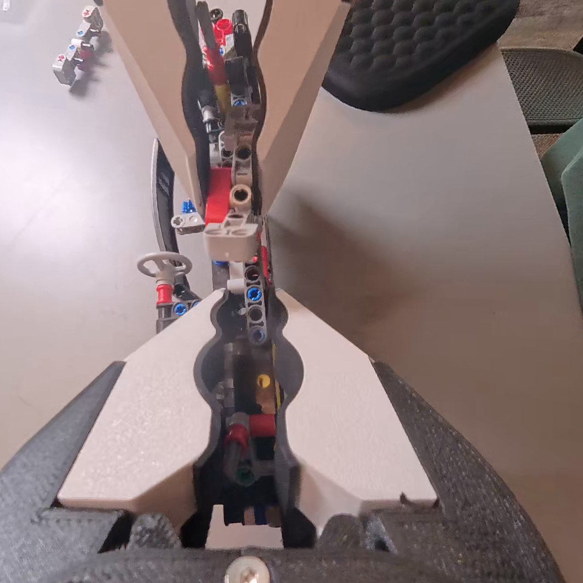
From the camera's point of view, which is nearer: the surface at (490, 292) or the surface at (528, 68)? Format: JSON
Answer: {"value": "surface at (490, 292)"}
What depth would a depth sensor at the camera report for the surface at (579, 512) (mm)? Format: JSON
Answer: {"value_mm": 214}
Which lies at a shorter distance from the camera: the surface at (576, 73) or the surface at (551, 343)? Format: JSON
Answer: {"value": "surface at (551, 343)"}
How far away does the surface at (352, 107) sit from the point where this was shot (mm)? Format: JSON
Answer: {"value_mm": 314}
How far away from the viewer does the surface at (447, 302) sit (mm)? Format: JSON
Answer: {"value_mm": 257}
